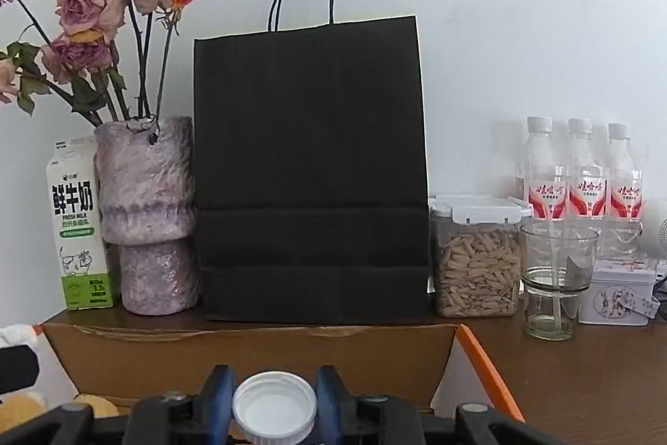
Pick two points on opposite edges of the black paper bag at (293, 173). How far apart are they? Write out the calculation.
Real size ≈ 24.7 cm
Edges: (196, 178), (425, 168)
Size in the image = sqrt((425 - 196)^2 + (178 - 168)^2) = 229 px
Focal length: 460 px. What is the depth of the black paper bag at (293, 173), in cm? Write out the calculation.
Distance from the camera = focal length * real size / size in the image = 460 * 24.7 / 229 = 49.6 cm
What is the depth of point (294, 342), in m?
0.313
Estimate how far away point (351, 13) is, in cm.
51.2
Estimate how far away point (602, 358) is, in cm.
34.9
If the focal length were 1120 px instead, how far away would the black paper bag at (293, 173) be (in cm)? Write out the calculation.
Distance from the camera = focal length * real size / size in the image = 1120 * 24.7 / 229 = 120.8 cm
